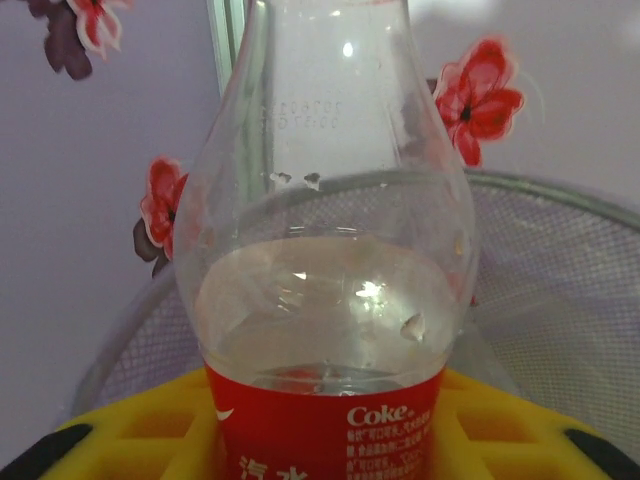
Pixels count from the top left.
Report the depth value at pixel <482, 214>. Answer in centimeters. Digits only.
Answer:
20.1
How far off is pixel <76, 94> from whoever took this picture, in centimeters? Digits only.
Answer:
24.2
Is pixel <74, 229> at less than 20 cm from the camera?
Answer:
No
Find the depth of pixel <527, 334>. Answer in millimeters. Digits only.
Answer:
233
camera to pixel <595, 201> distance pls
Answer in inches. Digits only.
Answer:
7.1
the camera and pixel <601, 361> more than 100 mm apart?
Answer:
Yes
